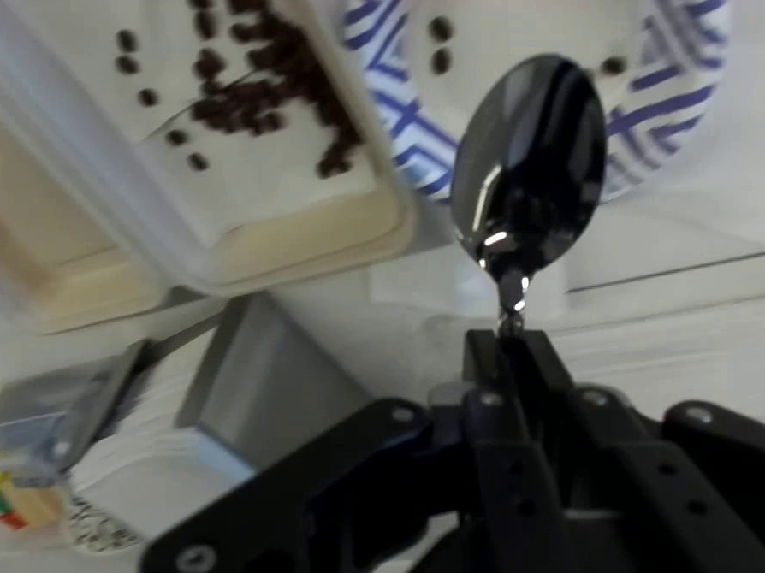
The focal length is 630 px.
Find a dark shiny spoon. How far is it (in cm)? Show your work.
Pixel: (531, 156)
Endpoints: (481, 267), (581, 68)
Apparent span = √((581 − 481)² + (267 − 68)²) = 223 px
True span ≈ 4.9 cm
Distance from the camera = focal length × true span ÷ apparent span = 630 × 4.9 ÷ 223 = 13.8 cm
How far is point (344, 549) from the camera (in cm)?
10.5
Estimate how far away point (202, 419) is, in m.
0.346
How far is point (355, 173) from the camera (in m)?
0.337
